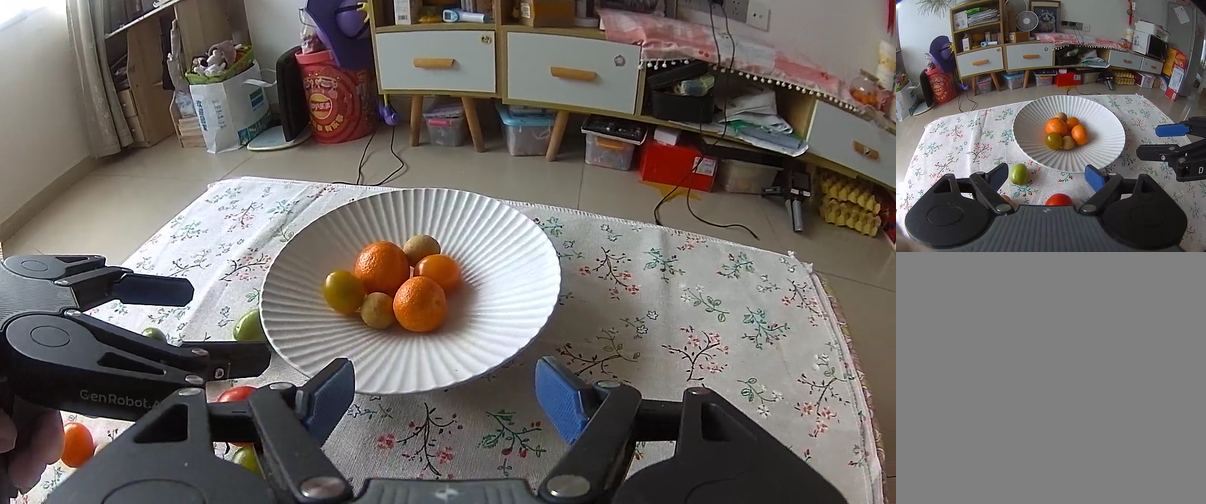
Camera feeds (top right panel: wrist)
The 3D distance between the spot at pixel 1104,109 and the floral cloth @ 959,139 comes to 32.9cm.
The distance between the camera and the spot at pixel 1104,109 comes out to 30.1cm.
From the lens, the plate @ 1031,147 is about 22.8cm away.
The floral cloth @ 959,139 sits 28.2cm from the camera.
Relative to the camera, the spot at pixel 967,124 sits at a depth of 32.1cm.
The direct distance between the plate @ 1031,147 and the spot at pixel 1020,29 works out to 110.3cm.
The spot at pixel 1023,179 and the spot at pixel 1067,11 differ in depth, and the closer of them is the spot at pixel 1023,179.
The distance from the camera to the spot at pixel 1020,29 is 92.0cm.
